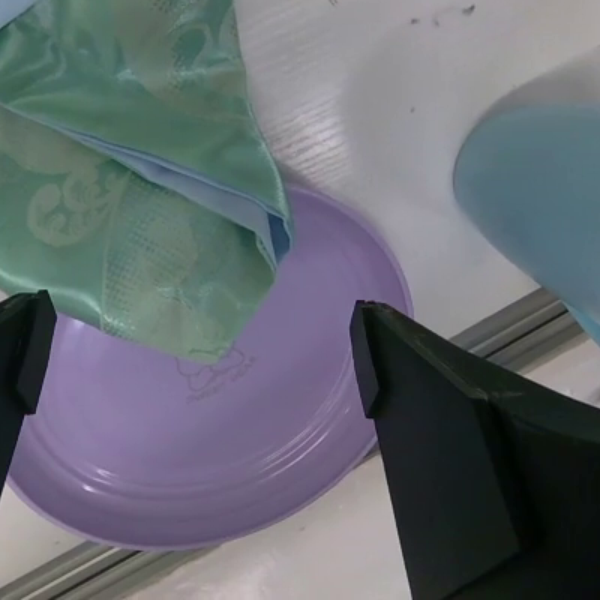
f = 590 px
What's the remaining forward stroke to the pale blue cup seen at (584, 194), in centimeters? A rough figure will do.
6 centimeters

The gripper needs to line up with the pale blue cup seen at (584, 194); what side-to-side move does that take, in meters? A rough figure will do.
right: 0.13 meters

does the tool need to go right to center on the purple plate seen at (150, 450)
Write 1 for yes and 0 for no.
0

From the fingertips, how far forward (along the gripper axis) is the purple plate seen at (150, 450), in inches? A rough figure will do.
1 inch

